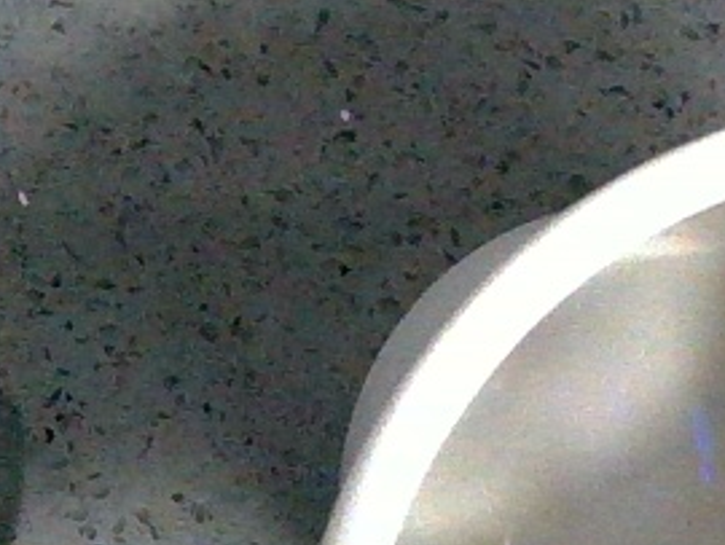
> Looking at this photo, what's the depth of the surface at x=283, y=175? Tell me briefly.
In camera coordinates, the surface at x=283, y=175 has a depth of 15.6 cm.
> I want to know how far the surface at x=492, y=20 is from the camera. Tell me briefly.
Looking through the camera, the surface at x=492, y=20 is about 15.9 cm away.
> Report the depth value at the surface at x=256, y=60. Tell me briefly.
The surface at x=256, y=60 sits 15.7 cm from the camera.
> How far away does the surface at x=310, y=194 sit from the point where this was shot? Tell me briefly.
The range from the camera to the surface at x=310, y=194 is 15.7 cm.
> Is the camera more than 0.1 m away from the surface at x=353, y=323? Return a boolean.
true
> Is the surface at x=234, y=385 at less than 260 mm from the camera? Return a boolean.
true
